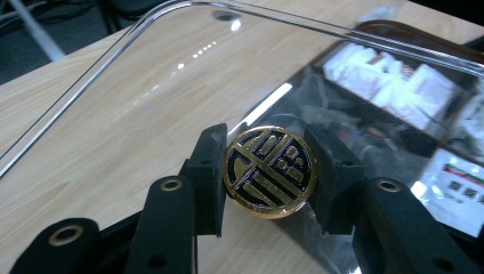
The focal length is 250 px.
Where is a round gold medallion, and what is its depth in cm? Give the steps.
Pixel: (269, 162)
Endpoints: (269, 127), (269, 218)
Apparent size = 218 - 127 = 91 px
Physical size ~ 3.6 cm
Distance = focal length * physical size / apparent size = 250 * 3.6 / 91 = 9.9 cm
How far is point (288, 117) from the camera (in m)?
0.218
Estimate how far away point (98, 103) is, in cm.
29.6
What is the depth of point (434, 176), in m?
0.189
